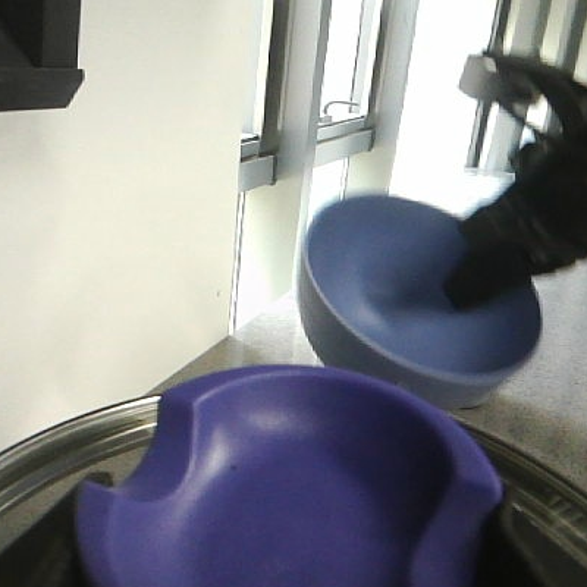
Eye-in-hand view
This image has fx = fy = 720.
side offset the light blue bowl located at (379, 254):
right: 6.4 cm
